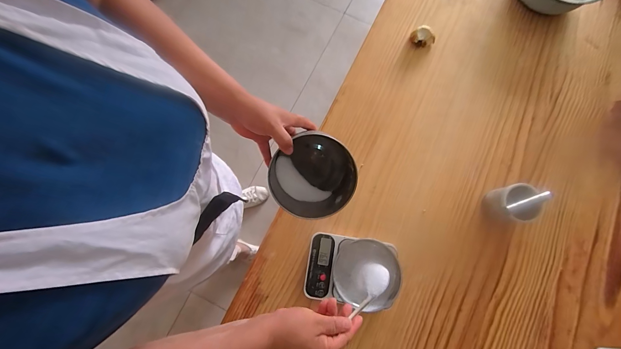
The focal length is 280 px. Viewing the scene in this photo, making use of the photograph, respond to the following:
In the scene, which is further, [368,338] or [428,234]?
[428,234]

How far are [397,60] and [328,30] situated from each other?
1081 millimetres

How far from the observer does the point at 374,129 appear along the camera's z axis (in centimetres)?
63.4

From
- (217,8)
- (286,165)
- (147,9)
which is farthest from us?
(217,8)

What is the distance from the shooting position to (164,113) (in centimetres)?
25.3

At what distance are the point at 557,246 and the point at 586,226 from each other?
7.6cm

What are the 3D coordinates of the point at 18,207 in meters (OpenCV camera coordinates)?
(-0.175, 0.020, 0.168)

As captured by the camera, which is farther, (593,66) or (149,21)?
(593,66)

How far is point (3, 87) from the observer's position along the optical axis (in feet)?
0.54

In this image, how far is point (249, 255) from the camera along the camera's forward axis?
1.16m

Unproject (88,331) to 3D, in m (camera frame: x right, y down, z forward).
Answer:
(-0.169, 0.120, 0.214)

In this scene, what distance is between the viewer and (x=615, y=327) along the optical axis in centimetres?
54.4

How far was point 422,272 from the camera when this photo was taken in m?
0.58

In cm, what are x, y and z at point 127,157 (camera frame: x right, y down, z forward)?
(-14.9, -1.4, 22.8)

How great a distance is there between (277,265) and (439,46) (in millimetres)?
629

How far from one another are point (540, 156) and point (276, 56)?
4.197ft

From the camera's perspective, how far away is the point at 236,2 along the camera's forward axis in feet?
5.25

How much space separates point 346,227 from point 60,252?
0.48 m

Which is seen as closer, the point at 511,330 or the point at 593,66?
the point at 511,330

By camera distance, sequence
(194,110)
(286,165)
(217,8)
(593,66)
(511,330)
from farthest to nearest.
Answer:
1. (217,8)
2. (593,66)
3. (511,330)
4. (286,165)
5. (194,110)

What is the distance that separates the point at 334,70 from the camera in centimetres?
148.5

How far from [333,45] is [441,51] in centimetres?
99.2

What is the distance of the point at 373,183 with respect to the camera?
0.62 metres
